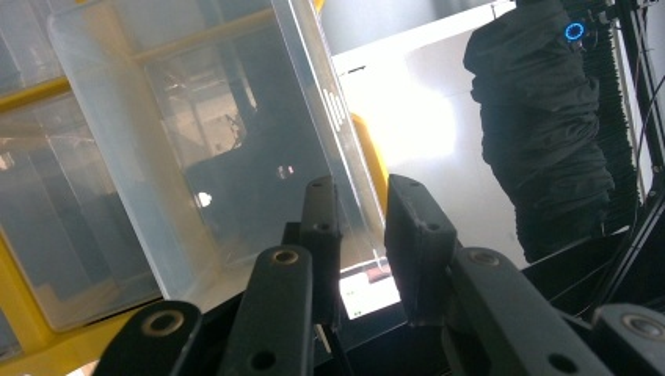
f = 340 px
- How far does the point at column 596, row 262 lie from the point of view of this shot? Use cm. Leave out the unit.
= 131.3
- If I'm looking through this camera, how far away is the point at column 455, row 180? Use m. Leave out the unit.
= 2.470
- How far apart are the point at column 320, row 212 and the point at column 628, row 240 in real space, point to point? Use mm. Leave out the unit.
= 1509
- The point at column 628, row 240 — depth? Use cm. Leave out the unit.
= 117.4
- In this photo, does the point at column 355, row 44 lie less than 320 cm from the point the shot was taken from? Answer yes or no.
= yes
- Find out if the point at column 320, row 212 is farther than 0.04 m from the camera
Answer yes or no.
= yes
